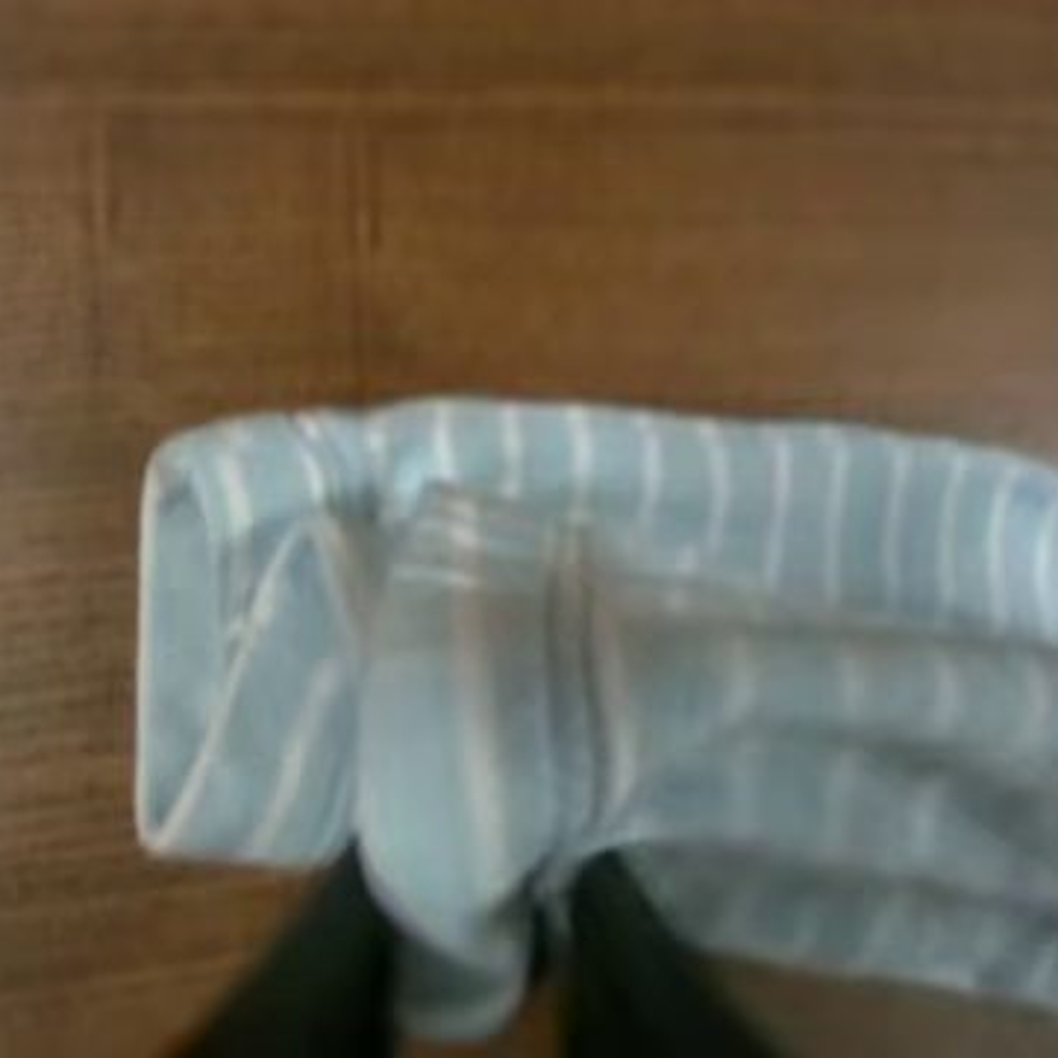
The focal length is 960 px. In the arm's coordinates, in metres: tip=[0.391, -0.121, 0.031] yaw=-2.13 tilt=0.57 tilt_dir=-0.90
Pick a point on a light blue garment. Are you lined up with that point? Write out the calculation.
Light blue garment: pixel (968, 706)
Where the gripper would land: (481, 869)
Error right in the image ≈ 0.077 m
Error up in the image ≈ 0.013 m
Image right, in the arm's axes = (cos(yaw), sin(yaw)) = (cos(-2.13), sin(-2.13)) = (-0.531, -0.848)
Image up, in the arm's axes = (-sin(yaw), cos(yaw)) = (0.848, -0.531)
Move = error right * image right + error up * image up = 0.077 * (-0.531, -0.848) + 0.013 * (0.848, -0.531) = (-0.030, -0.072) m
Target = tip + move = (0.391, -0.121) + (-0.030, -0.072) = (0.361, -0.193) m
Distance to move = sqrt((-0.030)^2 + (-0.072)^2) = 0.078 m
Lined up (within 0.02 m)? 0.078 >= 0.02, so no
